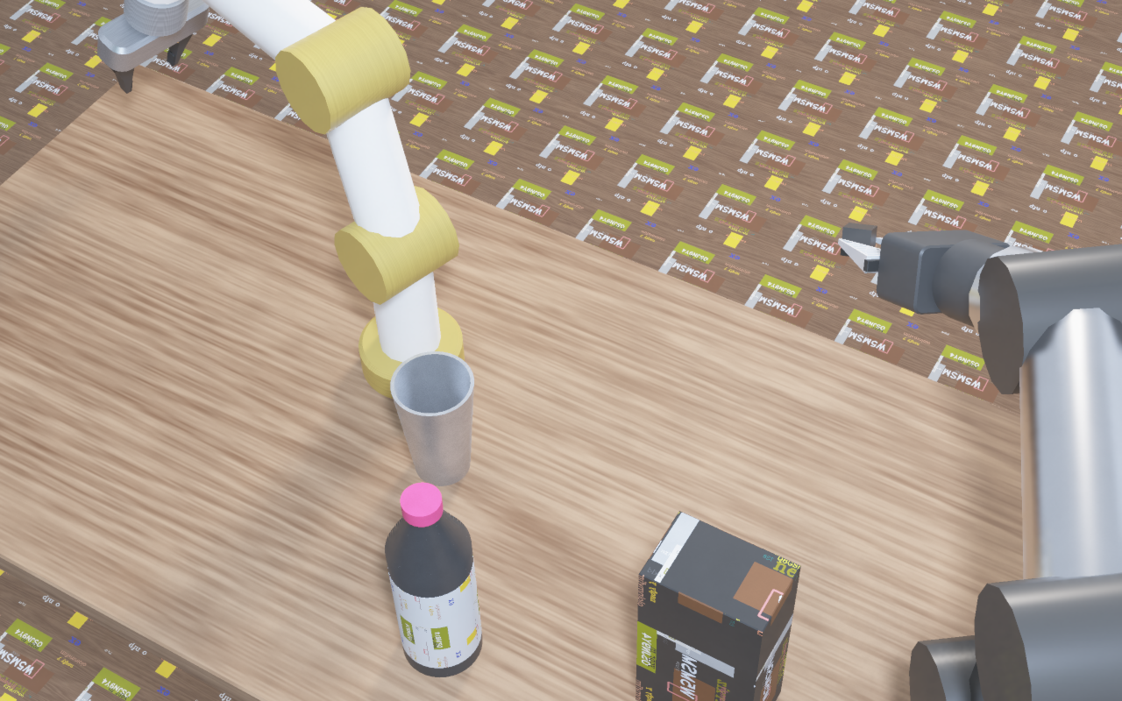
The range from the camera to the cup at pixel (441,431) is 1.4 metres.
The range from the camera to the bottle at pixel (434,584) is 1.2 metres.
The range from the camera to the box at pixel (713,617) is 1.1 metres.
distance from the box at pixel (713,617) to the bottle at pixel (434,584) is roughly 0.2 metres
